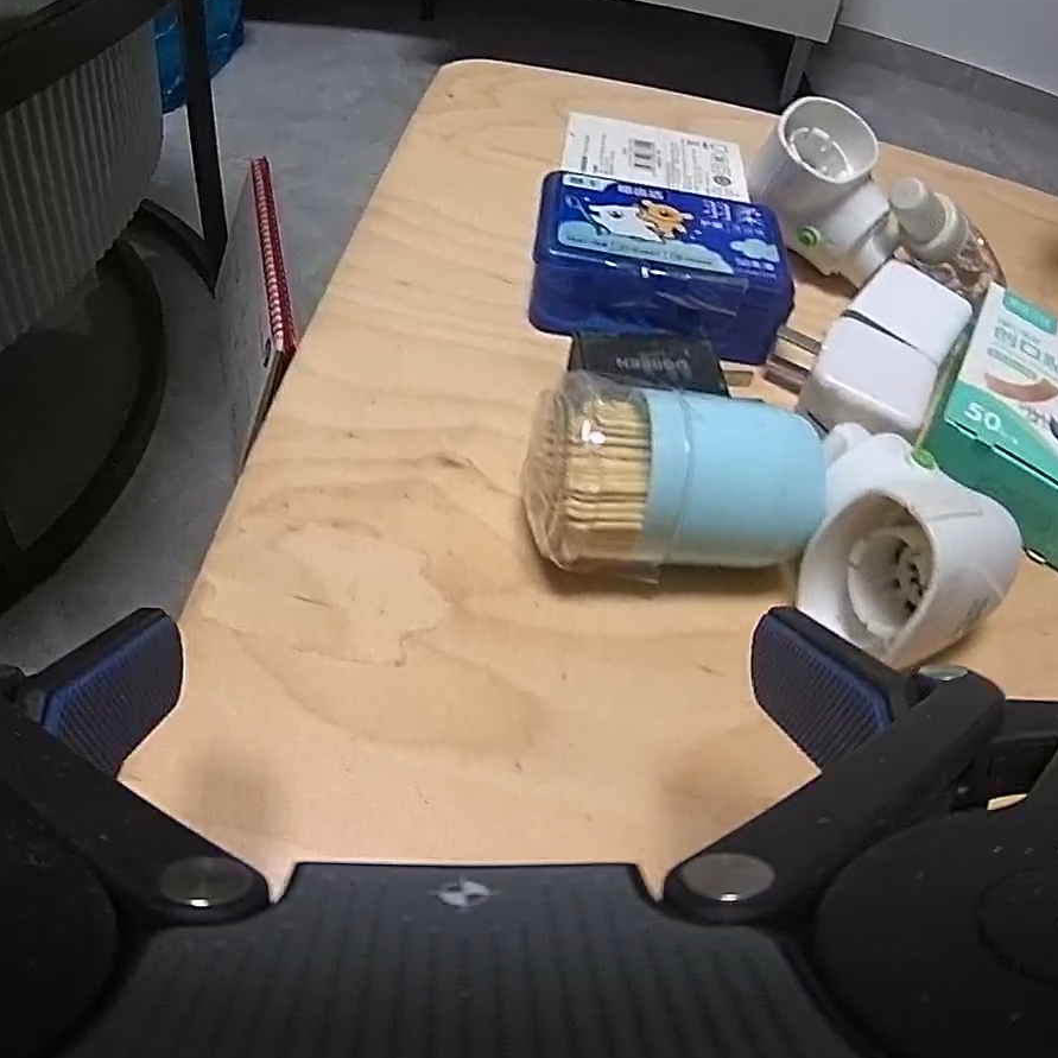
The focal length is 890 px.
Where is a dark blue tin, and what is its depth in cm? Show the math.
Position in the image: (651, 267)
Edge pixels: (533, 248), (794, 289)
Size in the image = √((794 − 533)² + (289 − 248)²) = 264 px
Actual size ≈ 8.5 cm
Depth = focal length × actual size / size in the image = 890 × 8.5 / 264 = 28.7 cm
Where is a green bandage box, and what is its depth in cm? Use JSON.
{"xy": [1031, 424], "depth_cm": 23.7}
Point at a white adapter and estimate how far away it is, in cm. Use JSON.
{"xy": [888, 348], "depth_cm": 26.0}
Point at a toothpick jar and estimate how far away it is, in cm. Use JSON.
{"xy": [666, 480], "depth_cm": 20.1}
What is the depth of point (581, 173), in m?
0.30
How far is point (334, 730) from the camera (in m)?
0.19
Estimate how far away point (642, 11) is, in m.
1.44
